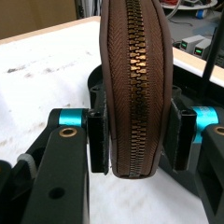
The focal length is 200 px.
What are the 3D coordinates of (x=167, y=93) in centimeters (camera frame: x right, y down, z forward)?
(2.4, -0.8, 8.9)

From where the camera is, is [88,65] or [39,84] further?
[88,65]

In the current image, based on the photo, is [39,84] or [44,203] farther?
[39,84]

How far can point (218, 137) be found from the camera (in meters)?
0.069

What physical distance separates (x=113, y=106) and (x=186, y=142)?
0.034 metres

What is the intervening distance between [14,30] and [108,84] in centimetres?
183.3

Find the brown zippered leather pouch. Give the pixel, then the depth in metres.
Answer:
(135, 89), 0.086 metres

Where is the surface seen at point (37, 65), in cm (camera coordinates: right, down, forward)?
(-14.9, -9.5, 41.2)

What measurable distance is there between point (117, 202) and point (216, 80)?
301 millimetres

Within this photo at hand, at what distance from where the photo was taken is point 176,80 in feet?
1.115

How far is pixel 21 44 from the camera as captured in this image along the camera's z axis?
48.8 cm

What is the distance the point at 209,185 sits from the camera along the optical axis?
0.074 m

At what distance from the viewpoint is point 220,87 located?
11.31 inches

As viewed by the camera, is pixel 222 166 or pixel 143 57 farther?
pixel 143 57

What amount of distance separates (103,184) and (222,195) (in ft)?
0.554

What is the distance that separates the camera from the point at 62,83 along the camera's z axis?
35.9cm

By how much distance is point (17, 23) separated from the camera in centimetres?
159.9

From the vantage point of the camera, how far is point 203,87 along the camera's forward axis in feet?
0.976
